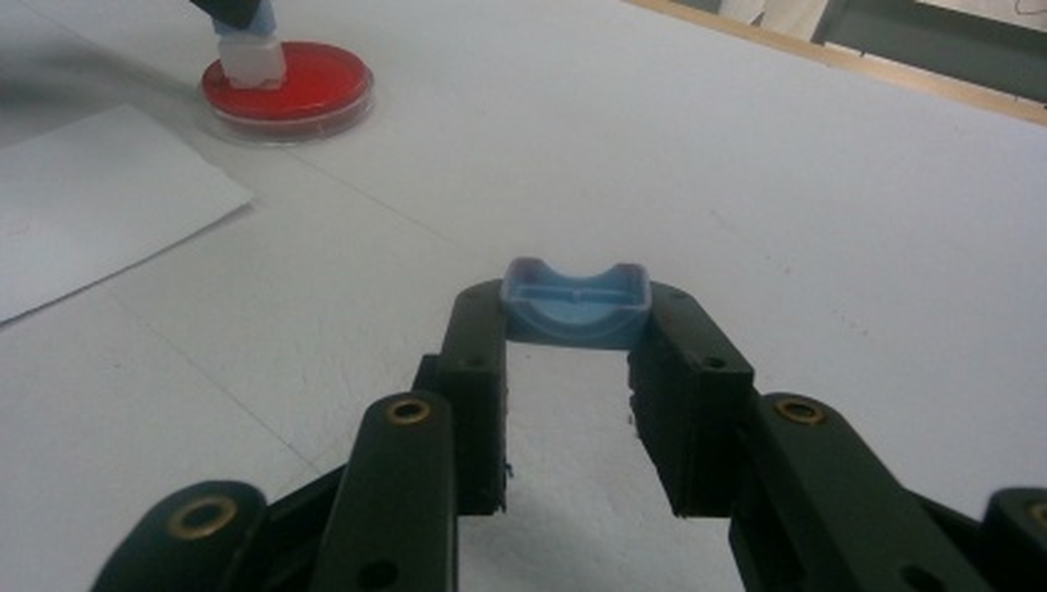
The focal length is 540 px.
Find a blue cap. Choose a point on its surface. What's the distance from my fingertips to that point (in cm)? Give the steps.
Where the fingertips would meet: pixel (564, 326), depth ≈ 11.2 cm
Blue cap: pixel (574, 302), depth ≈ 8.2 cm
Ahead = object depth - fingertip depth = 8.2 - 11.2 = -3.0 cm
Right of the fingertips ≈ -0.1 cm
Down from the fingertips ≈ -0.5 cm
Distance = √(ahead² + right² + down²) = √((-3.0)² + (-0.1)² + (-0.5)²) = 3.0 cm
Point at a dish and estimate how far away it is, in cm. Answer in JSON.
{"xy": [290, 85], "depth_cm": 25.1}
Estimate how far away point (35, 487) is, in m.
0.131
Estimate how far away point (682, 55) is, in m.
0.343
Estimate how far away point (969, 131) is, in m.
0.303
